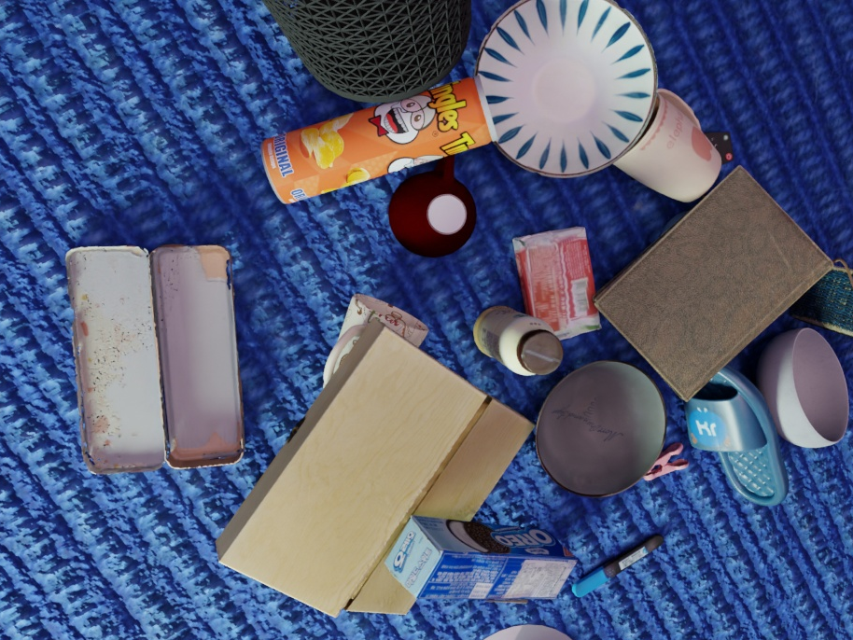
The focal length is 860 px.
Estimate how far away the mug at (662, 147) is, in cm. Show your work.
Endpoints: (644, 132), (718, 176)
Real size ≈ 8.9 cm
Size in pixels = √((718 − 644)² + (176 − 132)²) = 86 px
Distance = focal length × real size ÷ size in pixels = 860 × 8.9 ÷ 86 = 89.0 cm
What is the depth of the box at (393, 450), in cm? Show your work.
Endpoints: (453, 372), (294, 599)
Real size ≈ 26.8 cm
Size in pixels = √((453 − 294)² + (599 − 372)²) = 277 px
Distance = focal length × real size ÷ size in pixels = 860 × 26.8 ÷ 277 = 83.2 cm
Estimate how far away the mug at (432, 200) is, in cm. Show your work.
Endpoints: (413, 175), (449, 254)
Real size ≈ 8.5 cm
Size in pixels = √((449 − 413)² + (254 − 175)²) = 87 px
Distance = focal length × real size ÷ size in pixels = 860 × 8.5 ÷ 87 = 84.0 cm
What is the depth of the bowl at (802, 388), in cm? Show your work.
Endpoints: (802, 328), (802, 447)
Real size ≈ 13.6 cm
Size in pixels = 447 − 328 = 119 px
Distance = focal length × real size ÷ size in pixels = 860 × 13.6 ÷ 119 = 98.3 cm
